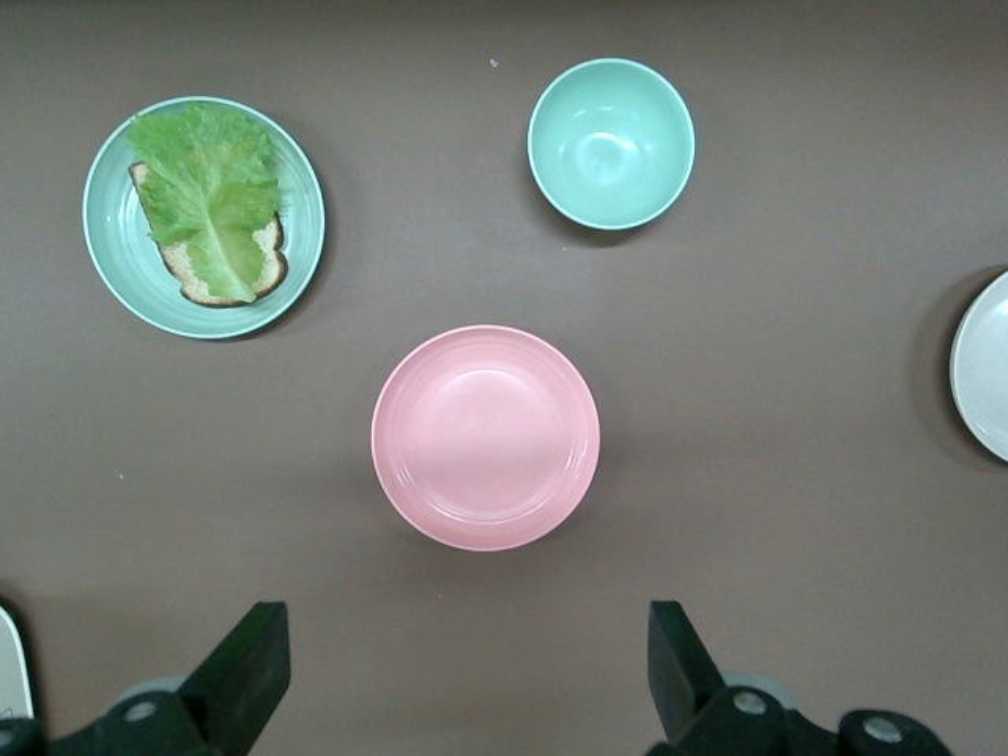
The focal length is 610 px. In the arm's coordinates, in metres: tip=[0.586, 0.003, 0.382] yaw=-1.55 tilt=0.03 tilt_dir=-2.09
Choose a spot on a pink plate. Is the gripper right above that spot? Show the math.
Pink plate: pixel (484, 426)
Spot straight below the gripper: (487, 410)
Gap right in the image ≈ -0.003 m
Gap up in the image ≈ -0.014 m
Image right, in the arm's axes = (cos(yaw), sin(yaw)) = (cos(-1.55), sin(-1.55)) = (0.021, -1.000)
Image up, in the arm's axes = (-sin(yaw), cos(yaw)) = (1.000, 0.021)
Move = gap right · image right + gap up · image up = -0.003 · (0.021, -1.000) + (-0.014) · (1.000, 0.021) = (-0.014, 0.003) m
Target = tip + move = (0.586, 0.003) + (-0.014, 0.003) = (0.572, 0.006) m
Distance to move = √((-0.014)² + 0.003²) = 0.014 m
Lined up (within 0.02 m)? 0.014 < 0.02, so yes
